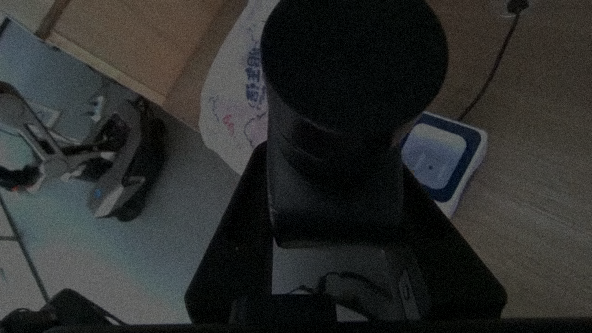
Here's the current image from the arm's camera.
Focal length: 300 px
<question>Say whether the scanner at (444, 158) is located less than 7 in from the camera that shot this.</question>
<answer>nope</answer>
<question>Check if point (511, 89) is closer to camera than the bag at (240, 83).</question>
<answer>yep</answer>
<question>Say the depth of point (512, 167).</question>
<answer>14.4 in</answer>
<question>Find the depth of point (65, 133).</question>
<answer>88.6 in</answer>
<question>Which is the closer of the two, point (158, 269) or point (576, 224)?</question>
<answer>point (576, 224)</answer>
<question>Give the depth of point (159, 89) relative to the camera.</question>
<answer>28.4 in</answer>
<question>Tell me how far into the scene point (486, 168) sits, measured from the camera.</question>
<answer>14.9 in</answer>
